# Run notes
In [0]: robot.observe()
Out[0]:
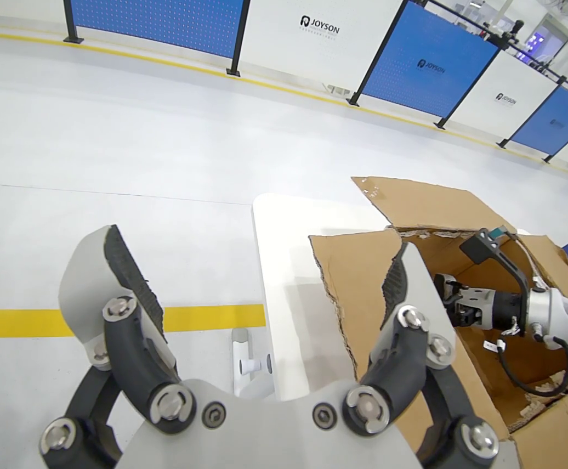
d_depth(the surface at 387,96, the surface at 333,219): 2437 mm.
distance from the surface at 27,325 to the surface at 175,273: 521 mm.
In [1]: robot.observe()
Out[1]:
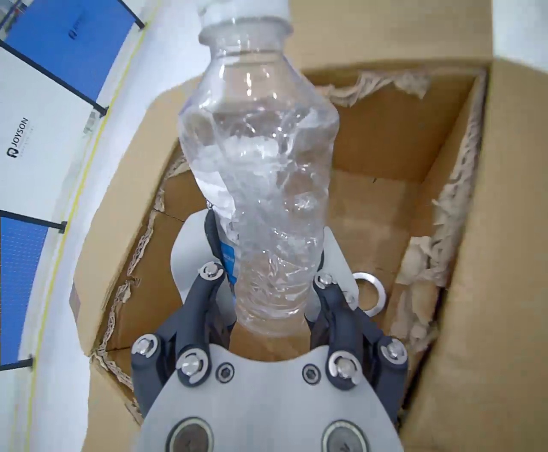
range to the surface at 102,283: 190 mm.
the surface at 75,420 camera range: 1371 mm.
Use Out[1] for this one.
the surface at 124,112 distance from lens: 2048 mm.
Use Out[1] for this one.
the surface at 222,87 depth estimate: 72 mm.
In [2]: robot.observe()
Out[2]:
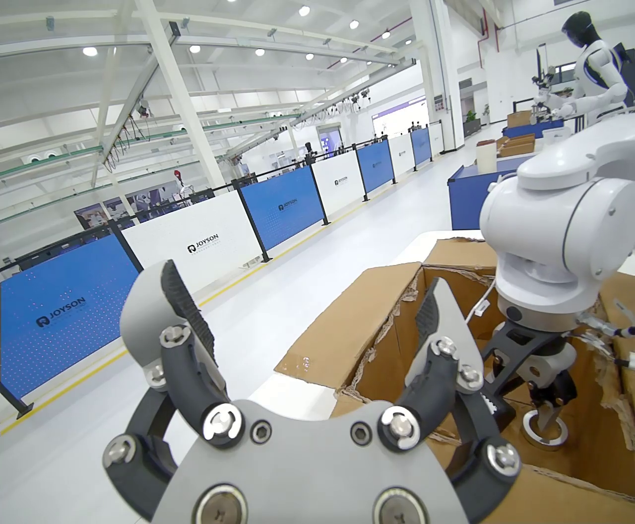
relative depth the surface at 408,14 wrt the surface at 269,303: 5289 mm.
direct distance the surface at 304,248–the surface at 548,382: 3219 mm.
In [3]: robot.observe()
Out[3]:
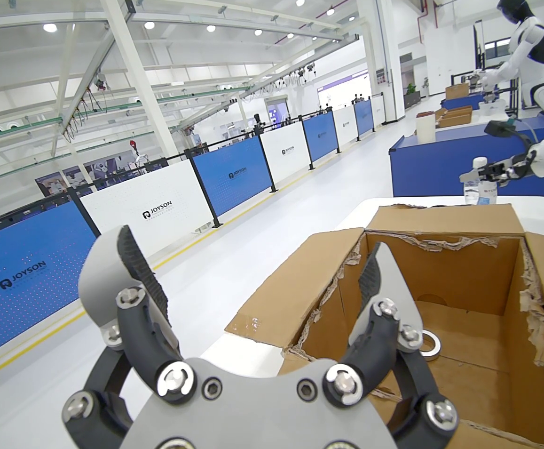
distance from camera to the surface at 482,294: 392 mm.
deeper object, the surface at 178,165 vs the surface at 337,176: The surface at 337,176.
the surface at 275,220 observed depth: 2941 mm.
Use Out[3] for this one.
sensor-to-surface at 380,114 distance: 8644 mm.
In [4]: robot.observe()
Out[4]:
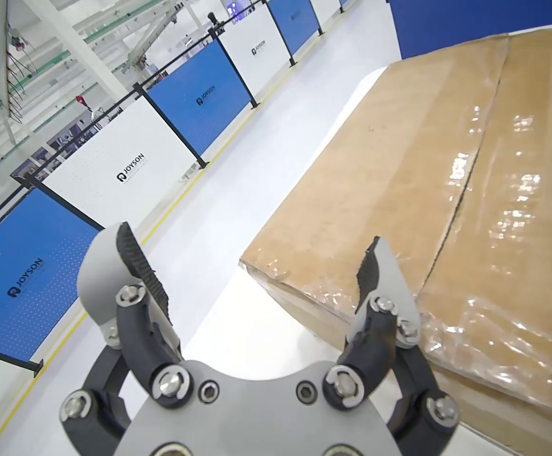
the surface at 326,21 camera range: 5003 mm.
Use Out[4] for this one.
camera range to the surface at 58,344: 1960 mm.
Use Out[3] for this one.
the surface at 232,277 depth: 1983 mm.
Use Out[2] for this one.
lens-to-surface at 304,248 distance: 3400 mm.
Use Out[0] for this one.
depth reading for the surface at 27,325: 796 mm.
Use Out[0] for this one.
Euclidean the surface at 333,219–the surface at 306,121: 2097 mm.
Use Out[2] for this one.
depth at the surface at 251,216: 3125 mm.
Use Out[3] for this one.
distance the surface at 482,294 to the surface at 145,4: 5672 mm.
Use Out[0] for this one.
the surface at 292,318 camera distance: 388 mm.
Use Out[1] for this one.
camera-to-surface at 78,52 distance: 1892 mm.
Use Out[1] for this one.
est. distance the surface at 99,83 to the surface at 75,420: 3233 mm.
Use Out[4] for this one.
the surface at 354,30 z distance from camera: 3700 mm.
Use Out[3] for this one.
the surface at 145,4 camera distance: 3592 mm.
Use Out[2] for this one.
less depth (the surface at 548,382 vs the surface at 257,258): The surface at 548,382.
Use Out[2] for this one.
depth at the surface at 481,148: 991 mm.
